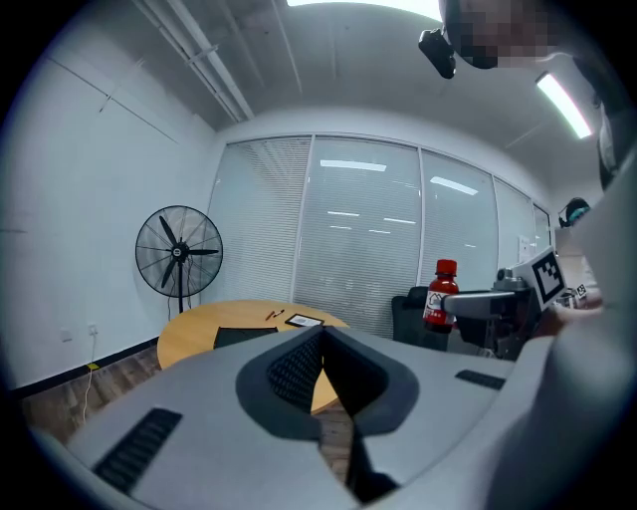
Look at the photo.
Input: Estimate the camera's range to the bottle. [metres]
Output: 0.17 meters
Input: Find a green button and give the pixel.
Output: not found
